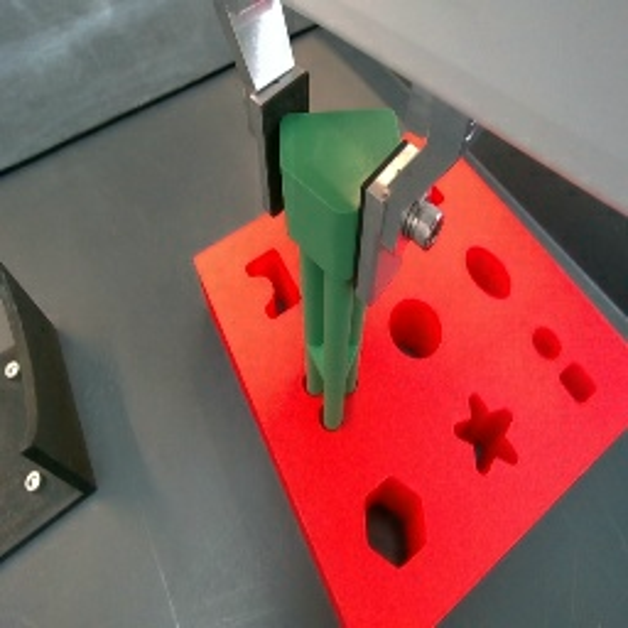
[request] Compare the depth of the spot at <155, 118> and the spot at <298, 222>; which is closer to the camera?
[reply] the spot at <298, 222>
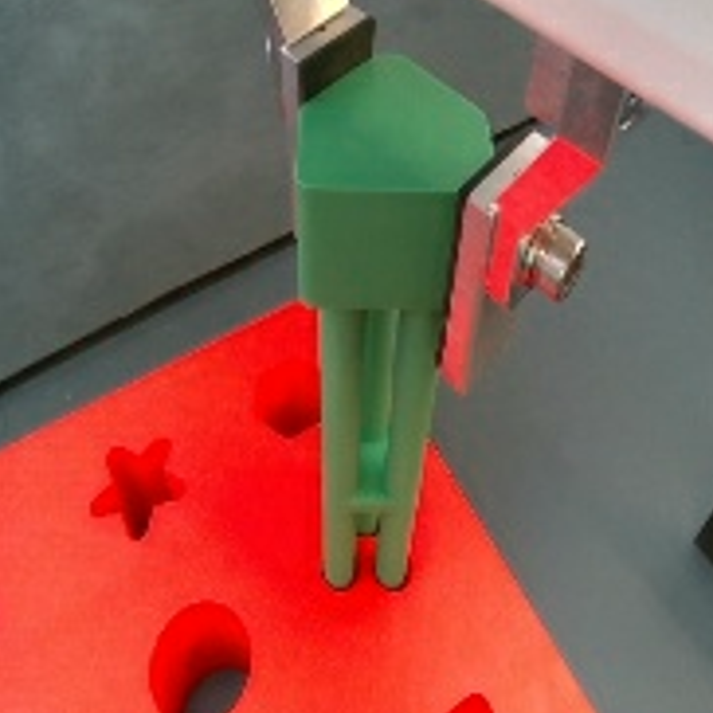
[request] Compare the depth of the spot at <378, 570> and the spot at <229, 182>; which is closer to the camera?
[reply] the spot at <378, 570>
